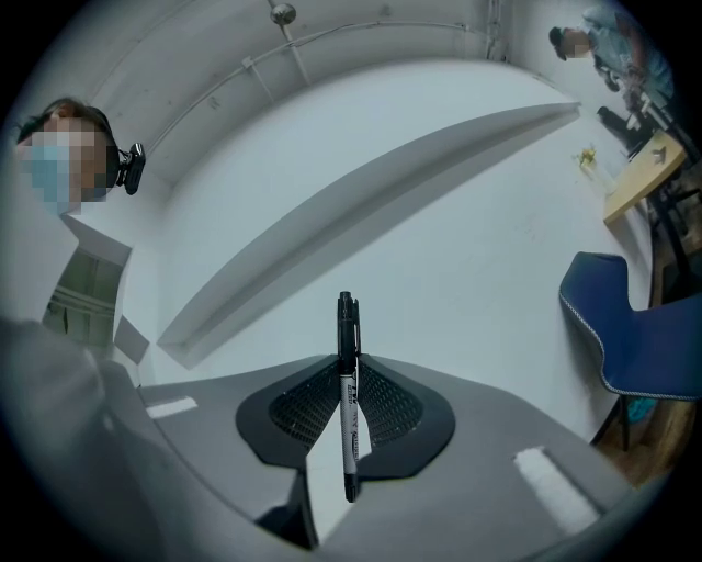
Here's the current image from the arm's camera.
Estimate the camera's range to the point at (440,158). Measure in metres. 0.579
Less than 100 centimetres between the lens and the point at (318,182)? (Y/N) Y
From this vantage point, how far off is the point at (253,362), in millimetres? 525
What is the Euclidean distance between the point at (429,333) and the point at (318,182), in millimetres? 552
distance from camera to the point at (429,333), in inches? 16.9
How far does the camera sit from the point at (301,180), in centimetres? 48.4
